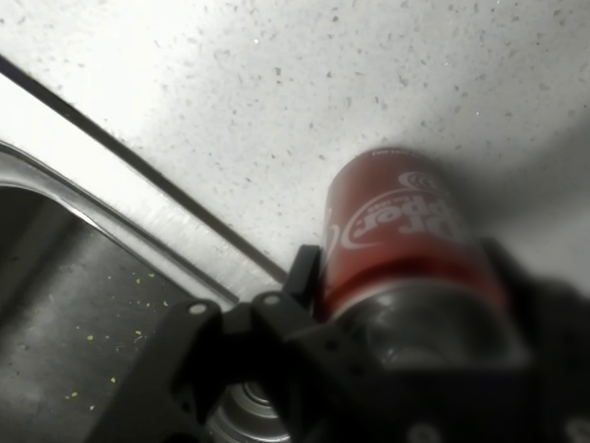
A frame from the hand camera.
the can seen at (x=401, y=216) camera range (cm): 14
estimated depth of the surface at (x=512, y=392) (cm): 9
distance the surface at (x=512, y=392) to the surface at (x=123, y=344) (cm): 38
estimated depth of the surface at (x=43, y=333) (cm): 41
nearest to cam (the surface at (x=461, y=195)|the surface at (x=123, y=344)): surface at (x=461, y=195)
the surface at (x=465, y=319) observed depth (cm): 12
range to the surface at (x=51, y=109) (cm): 21
